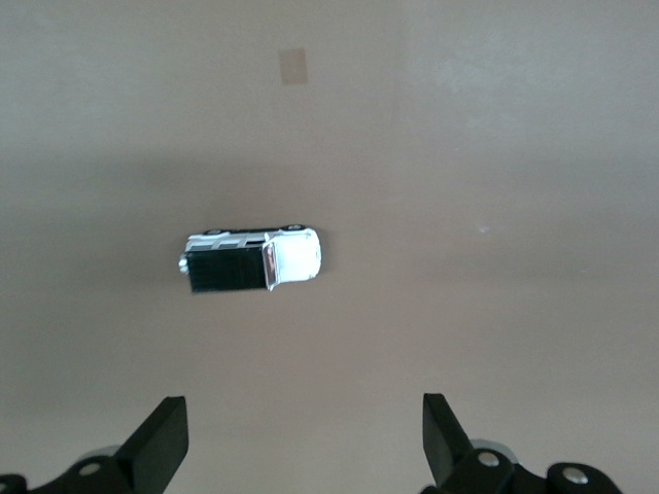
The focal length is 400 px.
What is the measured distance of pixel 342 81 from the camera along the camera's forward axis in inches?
14.18

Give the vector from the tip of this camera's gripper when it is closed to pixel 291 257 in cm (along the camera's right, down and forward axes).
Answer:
(-2.9, -5.6, 22.0)

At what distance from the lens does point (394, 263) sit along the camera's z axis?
16.60 inches

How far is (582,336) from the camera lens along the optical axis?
0.46 m

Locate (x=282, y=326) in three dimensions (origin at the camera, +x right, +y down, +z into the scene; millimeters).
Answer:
(-55, 83, 442)

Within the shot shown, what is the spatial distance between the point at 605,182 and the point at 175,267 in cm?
44.8

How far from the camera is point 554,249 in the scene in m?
0.42

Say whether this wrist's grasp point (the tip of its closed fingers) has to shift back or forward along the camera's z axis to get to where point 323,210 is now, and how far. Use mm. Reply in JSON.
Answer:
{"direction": "forward", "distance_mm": 236}

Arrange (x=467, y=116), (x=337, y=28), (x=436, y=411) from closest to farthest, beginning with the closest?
1. (x=436, y=411)
2. (x=337, y=28)
3. (x=467, y=116)

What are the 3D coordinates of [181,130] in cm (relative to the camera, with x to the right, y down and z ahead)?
(-14.0, -11.3, 36.9)

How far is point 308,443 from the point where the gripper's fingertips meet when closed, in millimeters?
377

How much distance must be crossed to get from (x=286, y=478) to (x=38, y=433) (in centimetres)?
30.4

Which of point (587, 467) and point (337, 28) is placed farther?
point (337, 28)

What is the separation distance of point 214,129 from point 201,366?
263 millimetres

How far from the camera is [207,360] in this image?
0.45 meters

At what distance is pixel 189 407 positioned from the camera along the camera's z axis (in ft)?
1.55

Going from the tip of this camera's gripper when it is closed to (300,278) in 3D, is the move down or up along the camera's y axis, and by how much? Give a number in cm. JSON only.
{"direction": "up", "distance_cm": 3.6}

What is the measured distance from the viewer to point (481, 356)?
46.4 centimetres

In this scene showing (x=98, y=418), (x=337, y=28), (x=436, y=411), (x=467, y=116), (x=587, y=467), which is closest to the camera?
(x=587, y=467)

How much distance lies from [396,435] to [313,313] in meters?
0.20

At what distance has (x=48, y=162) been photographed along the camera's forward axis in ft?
1.22

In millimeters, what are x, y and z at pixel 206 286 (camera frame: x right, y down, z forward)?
(-117, 33, 369)

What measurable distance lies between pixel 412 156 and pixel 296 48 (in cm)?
14.4

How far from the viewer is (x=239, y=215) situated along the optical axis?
1.310 ft

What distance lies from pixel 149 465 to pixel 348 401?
0.39 m

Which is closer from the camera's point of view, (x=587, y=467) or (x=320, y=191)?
(x=587, y=467)

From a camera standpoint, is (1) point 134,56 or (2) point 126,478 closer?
(2) point 126,478
